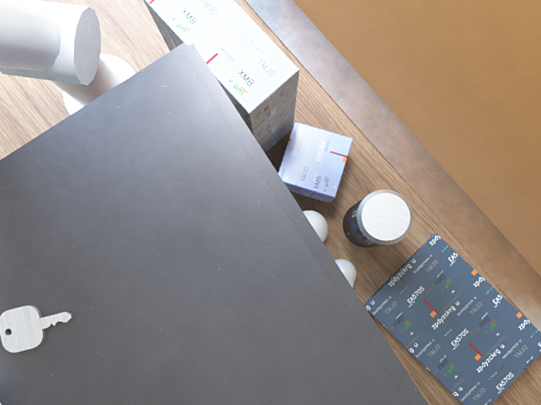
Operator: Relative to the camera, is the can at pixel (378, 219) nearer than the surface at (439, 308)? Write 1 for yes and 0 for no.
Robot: 1
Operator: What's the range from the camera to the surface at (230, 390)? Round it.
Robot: About 13in from the camera.
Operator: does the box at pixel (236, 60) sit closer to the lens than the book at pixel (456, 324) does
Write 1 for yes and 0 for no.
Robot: 1
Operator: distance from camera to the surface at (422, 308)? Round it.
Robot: Estimated at 27in.
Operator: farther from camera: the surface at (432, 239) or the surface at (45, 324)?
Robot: The surface at (432, 239) is the more distant one.
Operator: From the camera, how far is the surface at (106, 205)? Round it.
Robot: The camera is 13in from the surface at (106, 205).
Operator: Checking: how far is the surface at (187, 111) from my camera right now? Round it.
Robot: Roughly 14in.
